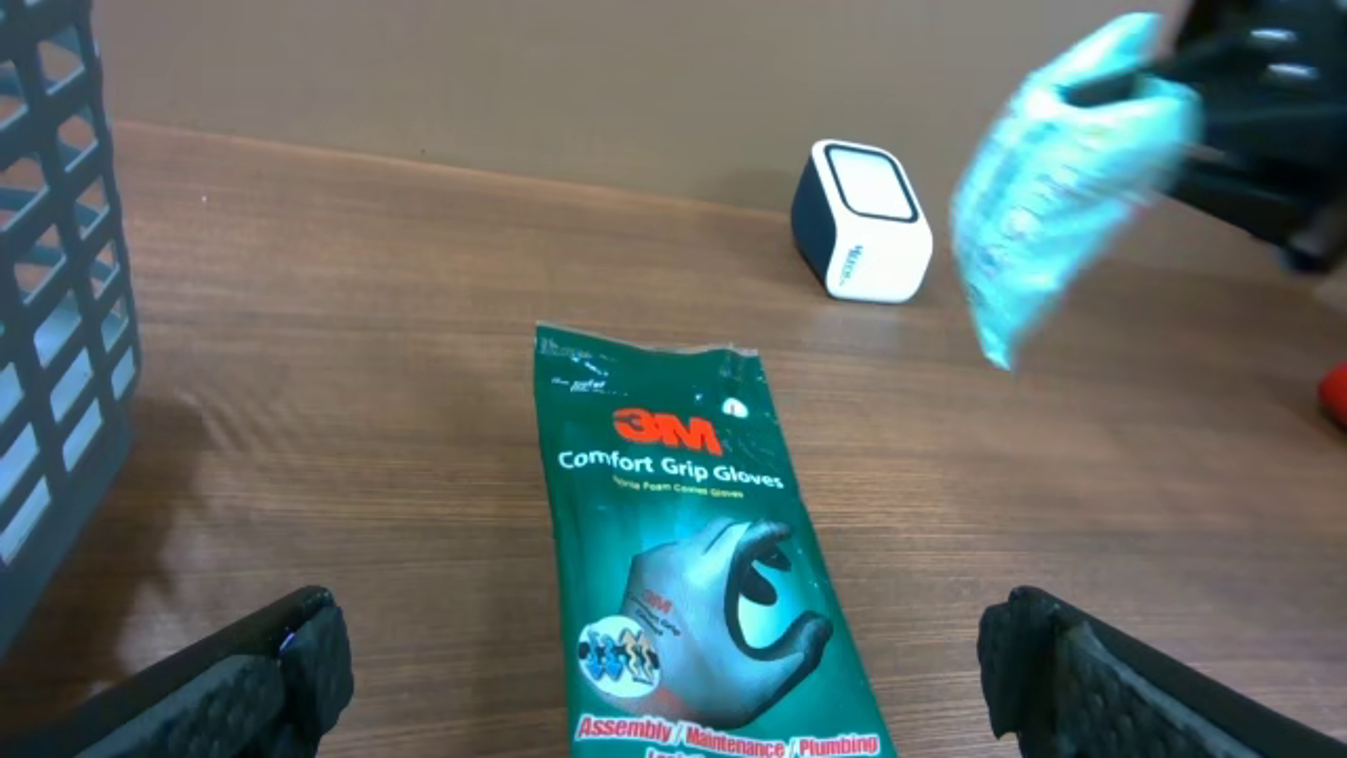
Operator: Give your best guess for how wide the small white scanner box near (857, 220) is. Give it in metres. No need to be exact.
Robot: 0.12 m
